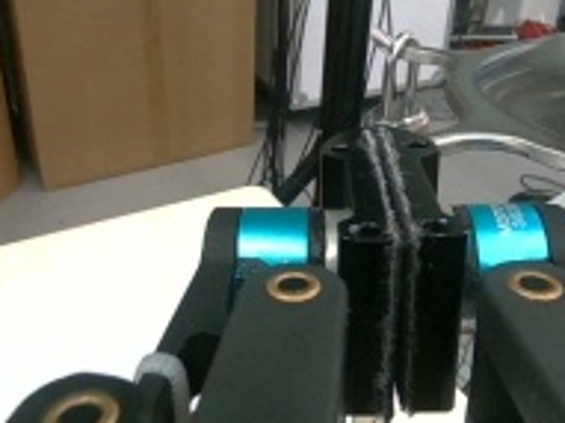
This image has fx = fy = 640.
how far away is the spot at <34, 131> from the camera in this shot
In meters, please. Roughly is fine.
About 1.9 m
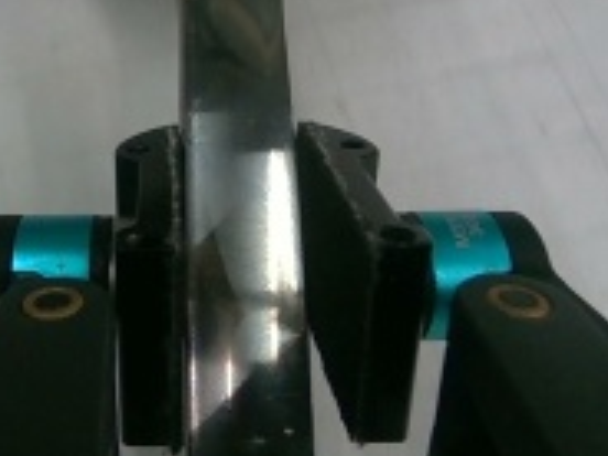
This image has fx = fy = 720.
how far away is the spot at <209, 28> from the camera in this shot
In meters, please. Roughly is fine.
About 0.1 m
